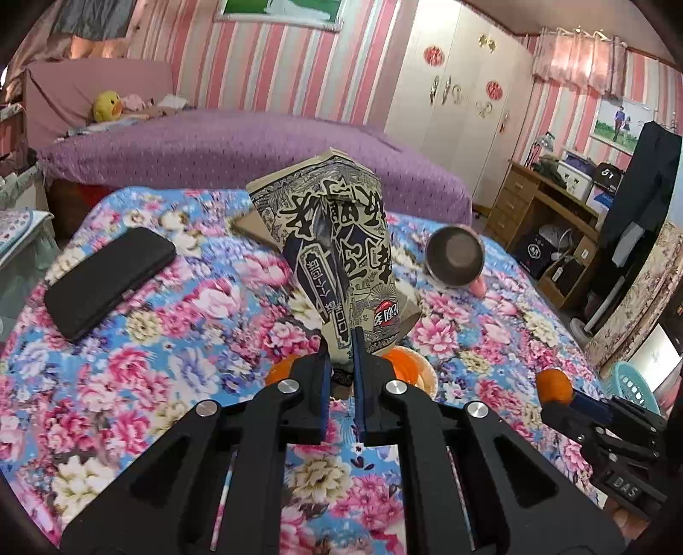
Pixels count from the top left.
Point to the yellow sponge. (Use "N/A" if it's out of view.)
N/A
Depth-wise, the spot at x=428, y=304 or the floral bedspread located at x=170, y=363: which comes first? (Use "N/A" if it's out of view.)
The floral bedspread located at x=170, y=363.
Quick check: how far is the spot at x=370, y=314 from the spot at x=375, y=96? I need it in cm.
286.8 cm.
